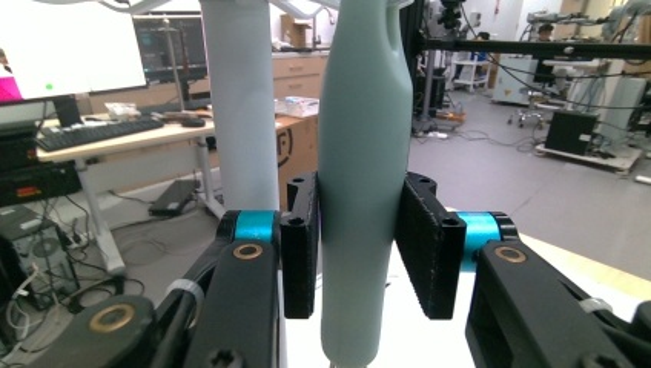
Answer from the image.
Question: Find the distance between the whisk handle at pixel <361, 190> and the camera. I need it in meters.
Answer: About 0.09 m

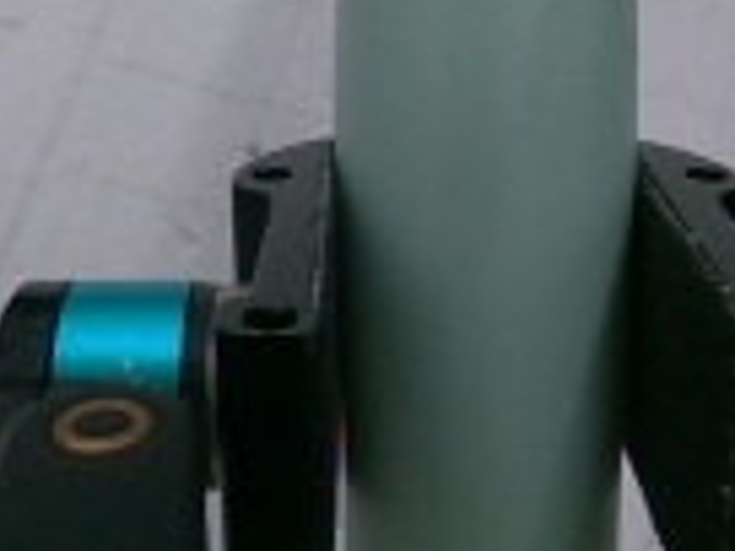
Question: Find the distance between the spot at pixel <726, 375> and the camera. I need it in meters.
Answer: About 0.07 m

